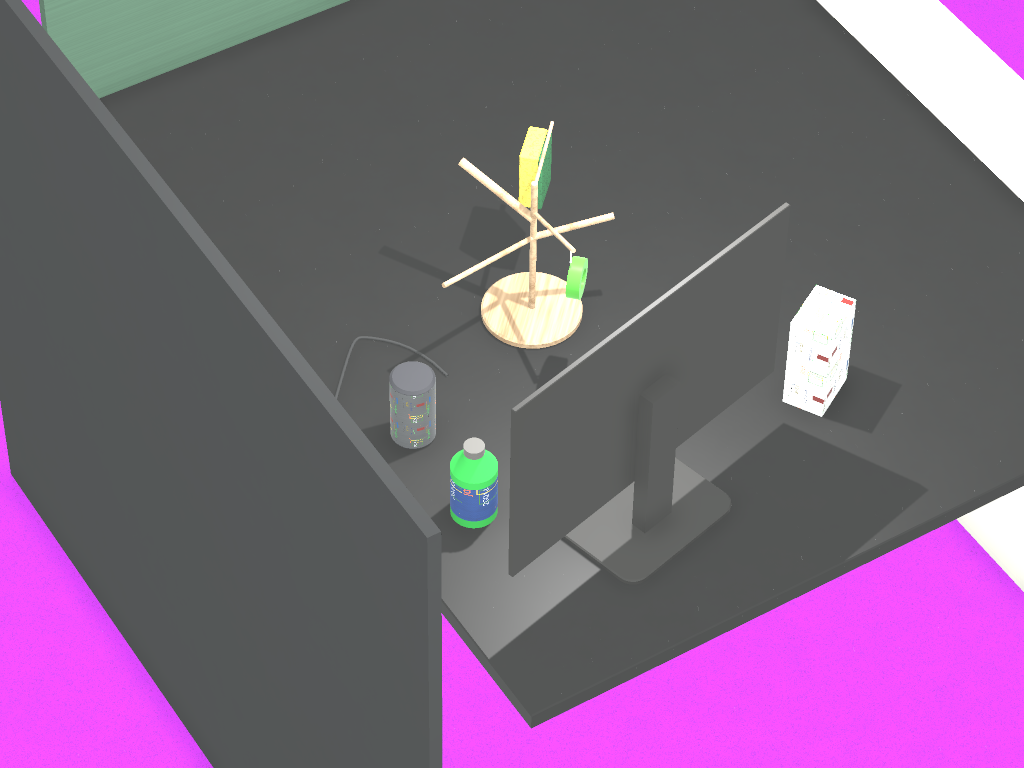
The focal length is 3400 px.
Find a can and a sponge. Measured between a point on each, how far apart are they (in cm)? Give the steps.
Can: pixel (412, 405), depth ≈ 482.6 cm
Sponge: pixel (532, 165), depth ≈ 493.8 cm
Difference across the image ≈ 38.7 cm
Depth difference = 493.8 - 482.6 = 11.2 cm
Distance = sqrt(difference across the image^2 + depth difference^2) = sqrt(38.7^2 + 11.2^2) = 40.3 cm
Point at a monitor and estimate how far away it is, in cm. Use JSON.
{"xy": [641, 412], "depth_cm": 461.7}
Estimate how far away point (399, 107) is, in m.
5.390
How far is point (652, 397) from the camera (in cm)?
459.2
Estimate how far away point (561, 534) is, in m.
4.651
